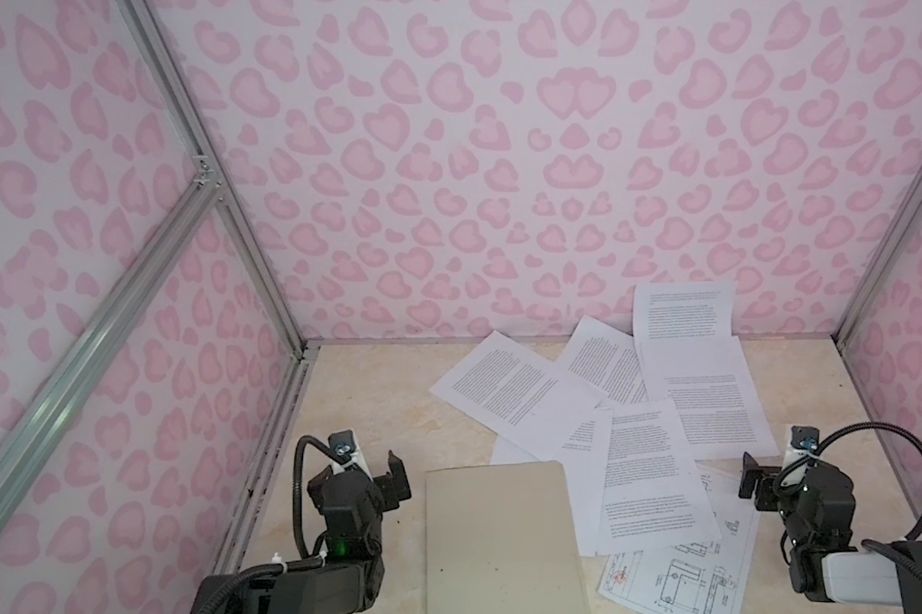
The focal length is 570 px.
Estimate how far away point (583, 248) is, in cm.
109.5
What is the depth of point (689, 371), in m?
1.183
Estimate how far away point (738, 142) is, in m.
0.947
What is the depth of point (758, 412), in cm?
111.2
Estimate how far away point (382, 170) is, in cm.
97.3
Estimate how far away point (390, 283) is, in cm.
115.2
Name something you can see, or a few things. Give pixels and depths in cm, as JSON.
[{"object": "white text sheet", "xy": [594, 340], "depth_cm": 123.4}]
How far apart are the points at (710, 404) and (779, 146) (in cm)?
46.9
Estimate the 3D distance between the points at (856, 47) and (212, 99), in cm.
96.7
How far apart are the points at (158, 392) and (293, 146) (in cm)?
44.5
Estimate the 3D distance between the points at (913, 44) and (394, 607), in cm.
113.7
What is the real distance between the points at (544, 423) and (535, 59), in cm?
60.9
